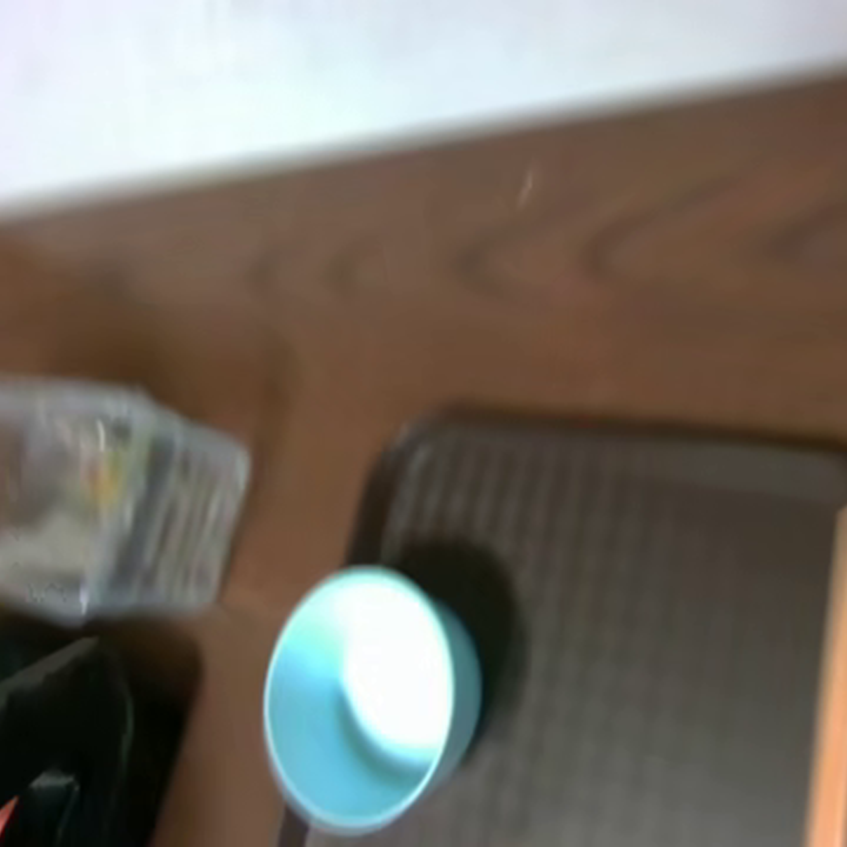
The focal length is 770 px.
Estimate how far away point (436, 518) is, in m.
0.45
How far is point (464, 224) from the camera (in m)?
0.51
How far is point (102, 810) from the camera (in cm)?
8.7
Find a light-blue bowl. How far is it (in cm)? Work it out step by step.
Position in the image: (372, 681)
Edges: (280, 783), (451, 611)
Span in the image = sqrt((451 - 280)^2 + (783 - 611)^2) = 243 px
Real span ≈ 12.5 cm
Depth = focal length * real span / span in the image = 770 * 12.5 / 243 = 39.6 cm
